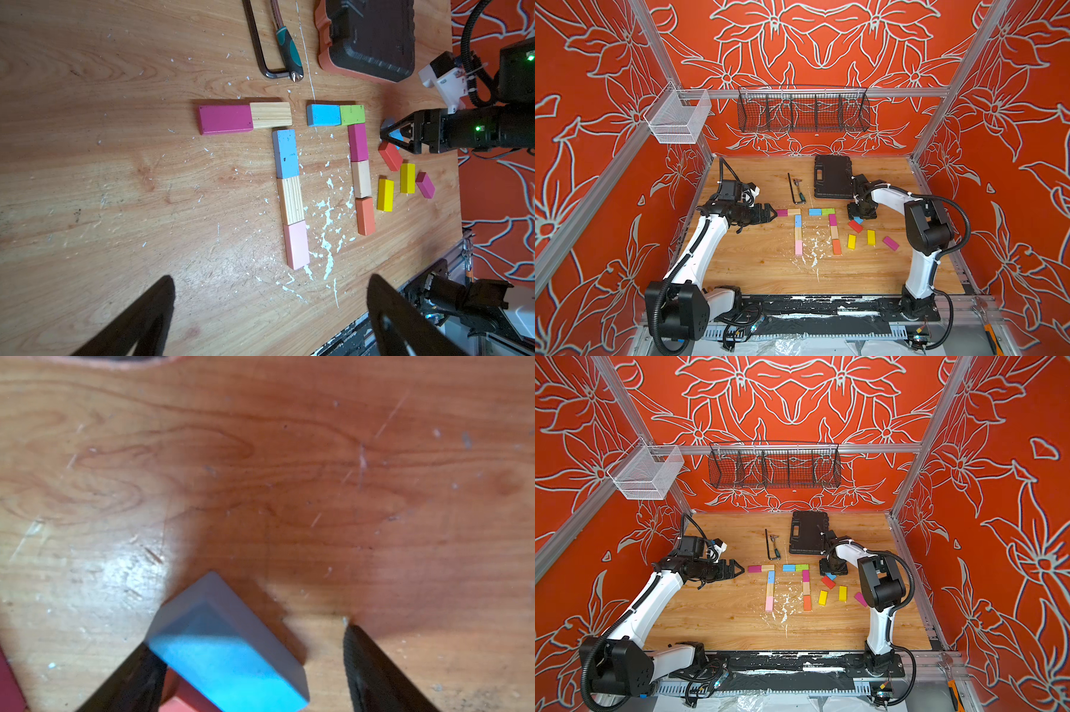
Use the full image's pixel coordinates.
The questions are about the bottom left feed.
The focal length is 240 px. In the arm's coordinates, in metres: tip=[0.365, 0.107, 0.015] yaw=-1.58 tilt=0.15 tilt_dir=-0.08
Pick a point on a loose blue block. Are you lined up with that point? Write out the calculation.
Loose blue block: at (229, 651)
Where the gripper would land: (258, 641)
Error right in the image ≈ -0.010 m
Error up in the image ≈ 0.009 m, after correcting for the viewing angle (in raw pixels, the point is below the landing spot)
Image right, in the arm's axes = (cos(yaw), sin(yaw)) = (cos(-1.58), sin(-1.58)) = (-0.009, -1.000)
Image up, in the arm's axes = (-sin(yaw), cos(yaw)) = (1.000, -0.009)
Move = error right × image right + error up × image up = -0.010 × (-0.009, -1.000) + 0.009 × (1.000, -0.009) = (0.009, 0.010) m
Goal = tip + move = (0.365, 0.107) + (0.009, 0.010) = (0.374, 0.117) m
Distance to move = √(0.009² + 0.010²) = 0.013 m
Lined up (within 0.02 m)? 0.013 < 0.02, so yes
